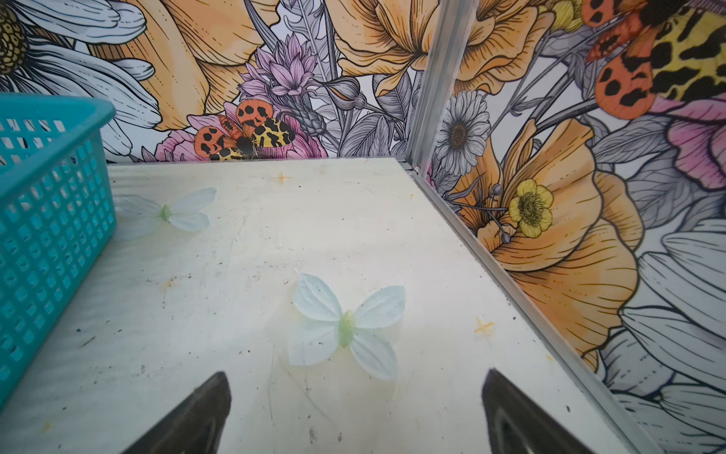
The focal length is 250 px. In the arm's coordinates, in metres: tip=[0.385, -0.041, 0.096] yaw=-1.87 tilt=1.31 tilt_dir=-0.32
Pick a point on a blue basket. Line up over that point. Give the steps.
Blue basket: pixel (56, 204)
Spot straight below the gripper: (339, 448)
Error right in the image ≈ -0.210 m
Error up in the image ≈ 0.116 m
Image right, in the arm's axes = (cos(yaw), sin(yaw)) = (cos(-1.87), sin(-1.87)) = (-0.295, -0.956)
Image up, in the arm's axes = (-sin(yaw), cos(yaw)) = (0.956, -0.295)
Move = error right × image right + error up × image up = -0.210 × (-0.295, -0.956) + 0.116 × (0.956, -0.295) = (0.173, 0.167) m
Target = tip + move = (0.385, -0.041) + (0.173, 0.167) = (0.558, 0.126) m
Distance to move = √(0.173² + 0.167²) = 0.240 m
Lined up before the move (within 0.02 m)? 0.240 ≥ 0.02, so no
